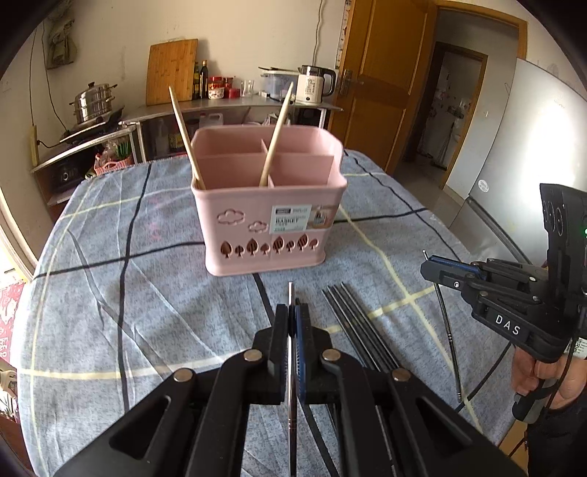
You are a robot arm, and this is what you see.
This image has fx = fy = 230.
Q1. Is pixel 321,144 further back in the scene than pixel 136,374?
A1. Yes

Q2. Please tell me the depth of pixel 164,186 as seen from the camera.
A2. 353 millimetres

Q3. Taking depth into account, what's the distance between pixel 456,235 and pixel 274,443?
A3. 1111 millimetres

Q4. Given pixel 478,276 and pixel 456,235, return the one closer to the camera.
A4. Pixel 478,276

Q5. Checking: how far is pixel 274,443 from my camera right now?
A5. 133 millimetres

Q6. For this image, is pixel 456,284 less than 340 millimetres away from the camera?
A6. Yes

